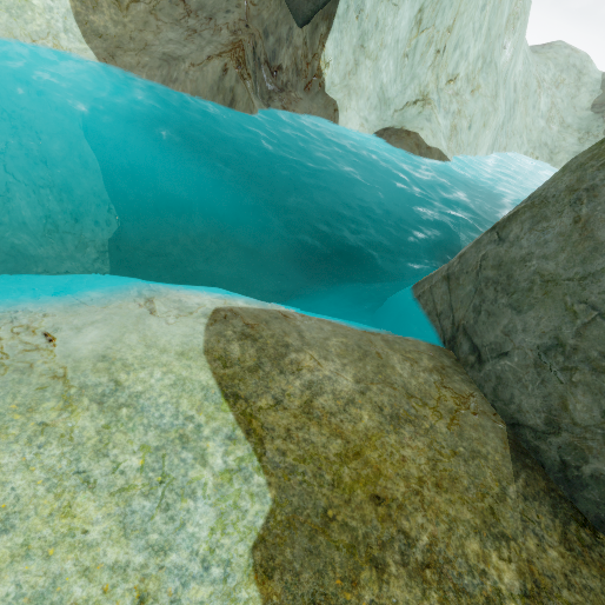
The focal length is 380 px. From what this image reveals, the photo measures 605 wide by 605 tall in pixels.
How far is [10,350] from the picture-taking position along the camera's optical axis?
468cm

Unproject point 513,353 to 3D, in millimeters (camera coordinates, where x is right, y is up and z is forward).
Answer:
(3726, -926, 6941)

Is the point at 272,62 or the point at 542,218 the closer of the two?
the point at 542,218

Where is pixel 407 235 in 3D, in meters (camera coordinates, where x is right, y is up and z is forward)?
(5.30, 3.35, 19.77)

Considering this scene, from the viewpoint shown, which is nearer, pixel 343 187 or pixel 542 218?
pixel 542 218

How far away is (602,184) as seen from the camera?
20.7 feet

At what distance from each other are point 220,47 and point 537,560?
17691 mm

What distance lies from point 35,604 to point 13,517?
2.66 ft

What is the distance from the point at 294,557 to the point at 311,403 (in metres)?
2.09

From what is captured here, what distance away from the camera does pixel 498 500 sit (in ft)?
18.8

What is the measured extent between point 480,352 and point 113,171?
44.9 ft

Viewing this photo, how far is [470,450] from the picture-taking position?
6237mm

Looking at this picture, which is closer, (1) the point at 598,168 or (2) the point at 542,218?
(1) the point at 598,168

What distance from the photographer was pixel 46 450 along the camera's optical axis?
3.92 m

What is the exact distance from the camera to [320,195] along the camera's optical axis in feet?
58.9

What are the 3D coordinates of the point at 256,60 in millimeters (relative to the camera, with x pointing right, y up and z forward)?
(-2001, 10073, 15975)

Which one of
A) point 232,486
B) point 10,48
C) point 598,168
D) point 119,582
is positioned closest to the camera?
point 119,582

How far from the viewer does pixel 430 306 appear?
9158mm

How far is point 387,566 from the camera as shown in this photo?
14.5 ft

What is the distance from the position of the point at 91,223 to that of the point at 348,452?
12578 millimetres

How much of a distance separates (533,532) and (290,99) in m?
18.0

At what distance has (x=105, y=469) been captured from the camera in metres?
4.01

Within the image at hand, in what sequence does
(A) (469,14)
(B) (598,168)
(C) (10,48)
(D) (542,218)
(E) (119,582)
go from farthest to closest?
(A) (469,14) > (C) (10,48) > (D) (542,218) > (B) (598,168) > (E) (119,582)
